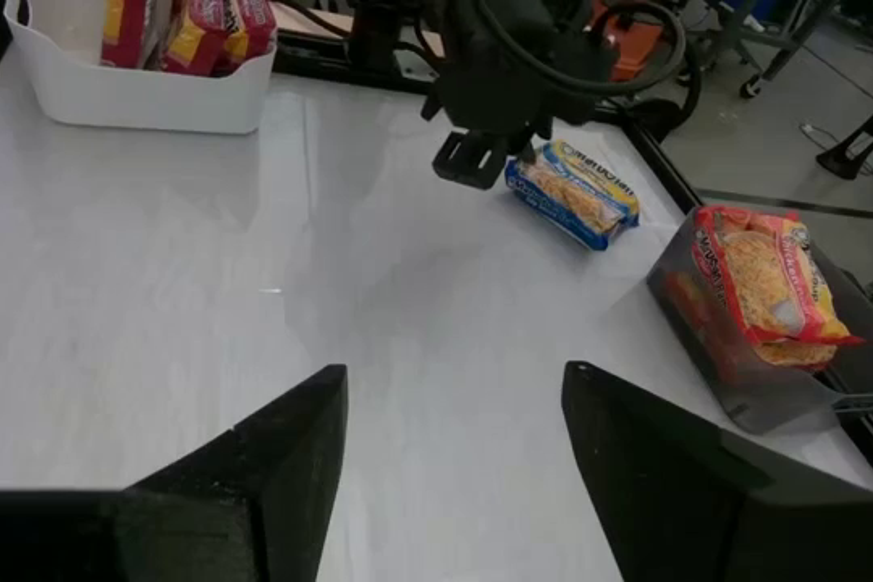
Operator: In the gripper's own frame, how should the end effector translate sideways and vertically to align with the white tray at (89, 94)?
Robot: Left by 26.2 centimeters, up by 5.9 centimeters
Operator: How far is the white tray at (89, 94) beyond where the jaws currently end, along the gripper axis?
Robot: 34.5 centimeters
